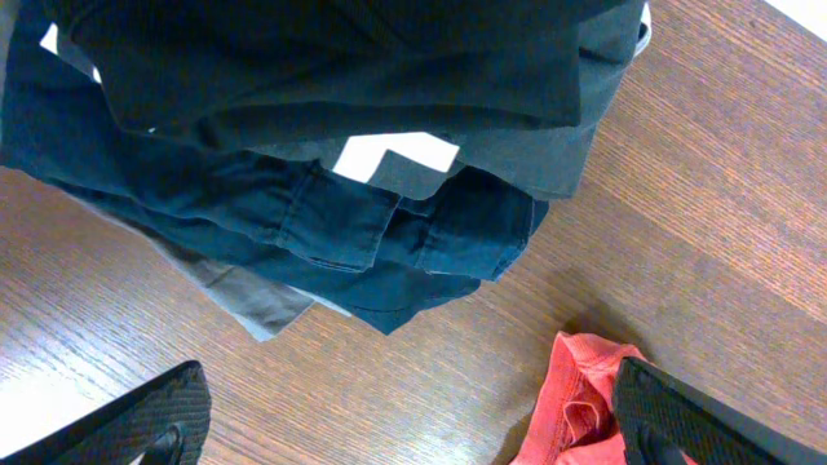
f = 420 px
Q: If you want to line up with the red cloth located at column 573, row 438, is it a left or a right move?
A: Right, as far as I can tell.
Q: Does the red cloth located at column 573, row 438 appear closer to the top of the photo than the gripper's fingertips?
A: No.
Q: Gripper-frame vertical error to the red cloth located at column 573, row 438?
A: The gripper should go 15.3 cm down.
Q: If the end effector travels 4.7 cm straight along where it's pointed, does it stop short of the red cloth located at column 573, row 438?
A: yes
